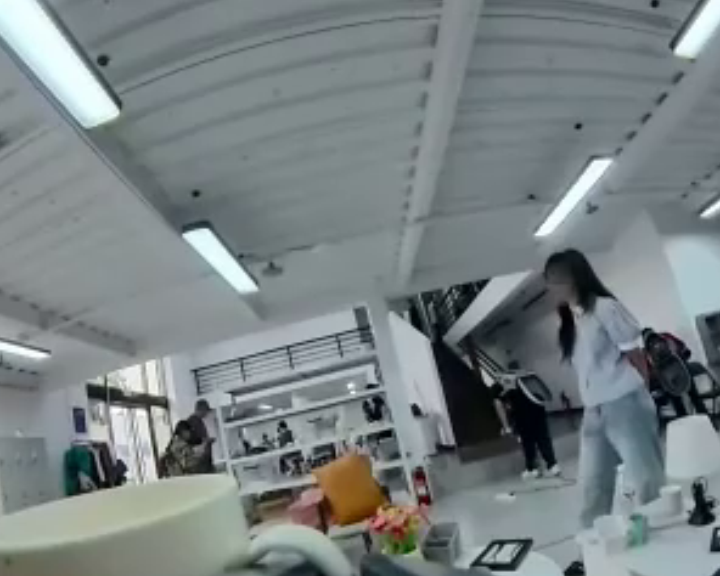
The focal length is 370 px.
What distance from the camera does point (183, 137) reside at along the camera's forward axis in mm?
2120

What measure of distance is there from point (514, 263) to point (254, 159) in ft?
12.766

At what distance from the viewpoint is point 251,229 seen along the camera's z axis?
3.207 metres

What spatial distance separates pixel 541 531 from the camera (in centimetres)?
217.1

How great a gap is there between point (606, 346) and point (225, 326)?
4423mm

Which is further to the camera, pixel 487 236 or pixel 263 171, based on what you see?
pixel 487 236

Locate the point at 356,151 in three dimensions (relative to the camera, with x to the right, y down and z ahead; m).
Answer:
(-0.022, -1.000, 2.701)

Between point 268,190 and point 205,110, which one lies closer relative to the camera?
point 205,110

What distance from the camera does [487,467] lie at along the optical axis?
13.561 feet

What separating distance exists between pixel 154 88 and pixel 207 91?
286 mm

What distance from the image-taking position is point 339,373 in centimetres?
434.2

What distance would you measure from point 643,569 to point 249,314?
4724 mm

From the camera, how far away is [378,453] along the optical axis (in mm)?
3900

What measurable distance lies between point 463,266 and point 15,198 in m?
4.834

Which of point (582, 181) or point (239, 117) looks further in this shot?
point (582, 181)

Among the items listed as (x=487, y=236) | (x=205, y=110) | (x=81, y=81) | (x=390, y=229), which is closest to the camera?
(x=81, y=81)

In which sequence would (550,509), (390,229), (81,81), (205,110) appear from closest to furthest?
1. (81,81)
2. (205,110)
3. (550,509)
4. (390,229)

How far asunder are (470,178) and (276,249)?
6.360 ft

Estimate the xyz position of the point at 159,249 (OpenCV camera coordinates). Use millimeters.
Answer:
(-1745, -399, 3015)

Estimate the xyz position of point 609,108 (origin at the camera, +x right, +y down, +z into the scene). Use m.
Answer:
(1.986, -1.538, 2.642)

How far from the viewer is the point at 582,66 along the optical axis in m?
2.246

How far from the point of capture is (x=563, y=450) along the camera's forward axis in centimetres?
412.4

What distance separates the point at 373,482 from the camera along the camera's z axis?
2260mm
